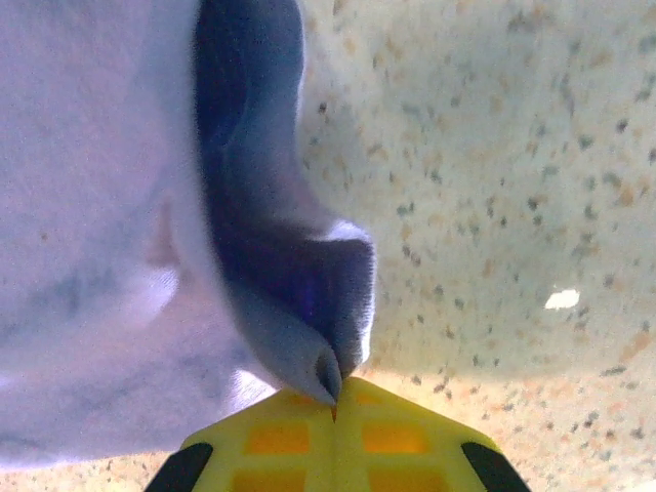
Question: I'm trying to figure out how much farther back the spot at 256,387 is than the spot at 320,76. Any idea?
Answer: Around 3 centimeters

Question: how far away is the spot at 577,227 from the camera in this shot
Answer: Around 8 centimeters

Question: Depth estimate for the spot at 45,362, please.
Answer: Around 12 centimeters

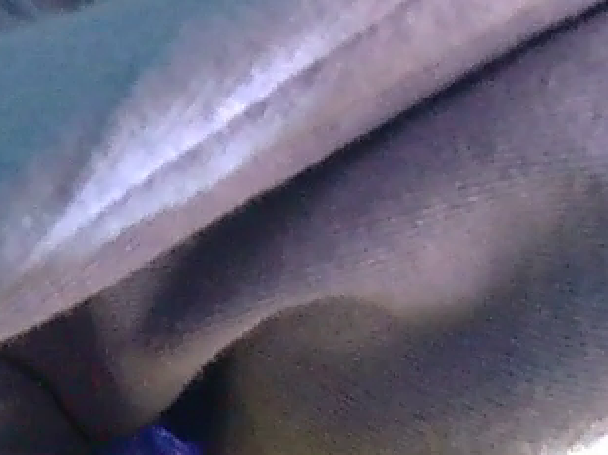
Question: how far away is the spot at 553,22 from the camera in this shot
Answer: Around 6 centimeters

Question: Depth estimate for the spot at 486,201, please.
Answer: Around 6 centimeters

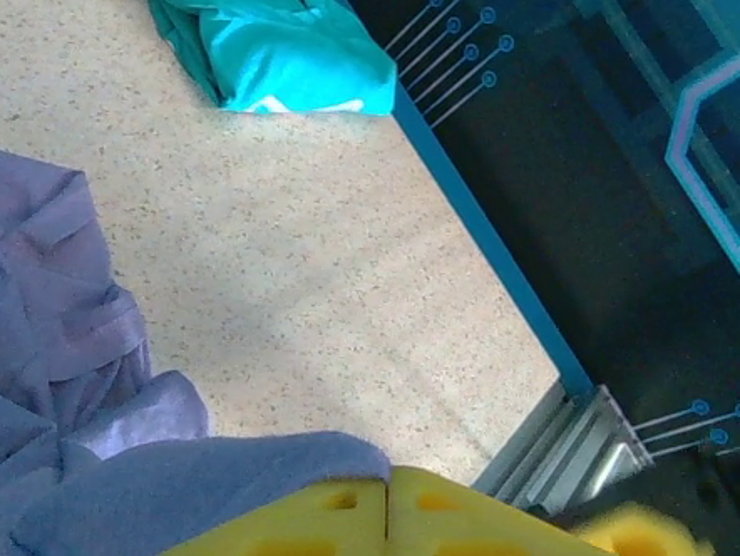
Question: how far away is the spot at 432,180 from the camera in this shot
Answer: Around 72 centimeters

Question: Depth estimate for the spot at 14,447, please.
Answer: Around 30 centimeters

